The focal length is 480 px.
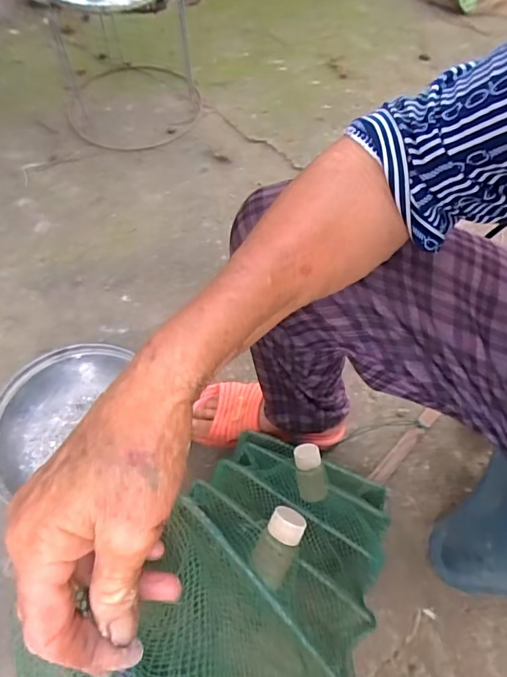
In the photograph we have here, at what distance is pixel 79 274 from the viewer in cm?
79.2

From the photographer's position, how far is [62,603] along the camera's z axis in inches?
7.55

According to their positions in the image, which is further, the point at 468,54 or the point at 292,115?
the point at 468,54

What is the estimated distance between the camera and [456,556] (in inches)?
22.45

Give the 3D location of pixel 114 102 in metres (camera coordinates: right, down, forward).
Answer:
(-0.285, -0.484, 0.967)

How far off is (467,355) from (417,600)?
40.9 cm

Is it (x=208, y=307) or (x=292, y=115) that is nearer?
(x=208, y=307)

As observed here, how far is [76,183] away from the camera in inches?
34.47

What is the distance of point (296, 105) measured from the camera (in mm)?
1000

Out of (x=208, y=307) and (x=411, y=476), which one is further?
(x=411, y=476)

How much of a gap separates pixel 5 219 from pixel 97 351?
1.165ft

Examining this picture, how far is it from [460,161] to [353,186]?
0.185ft

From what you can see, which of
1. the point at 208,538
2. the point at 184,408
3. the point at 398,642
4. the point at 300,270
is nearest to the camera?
the point at 184,408

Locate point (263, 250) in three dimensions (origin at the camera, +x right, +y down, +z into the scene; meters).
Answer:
(0.005, -0.045, 0.244)

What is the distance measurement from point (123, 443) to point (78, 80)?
1.065 metres

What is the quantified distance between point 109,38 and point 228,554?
3.527ft

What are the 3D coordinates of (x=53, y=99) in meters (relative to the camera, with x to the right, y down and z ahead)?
(-0.408, -0.487, 0.961)

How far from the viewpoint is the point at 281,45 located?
1067 millimetres

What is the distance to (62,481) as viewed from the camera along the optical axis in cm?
19.0

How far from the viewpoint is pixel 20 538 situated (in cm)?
18.1

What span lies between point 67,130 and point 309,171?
0.837 m

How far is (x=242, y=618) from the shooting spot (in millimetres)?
336

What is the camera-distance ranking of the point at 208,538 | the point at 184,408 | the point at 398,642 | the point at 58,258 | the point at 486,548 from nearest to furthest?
the point at 184,408, the point at 208,538, the point at 486,548, the point at 398,642, the point at 58,258
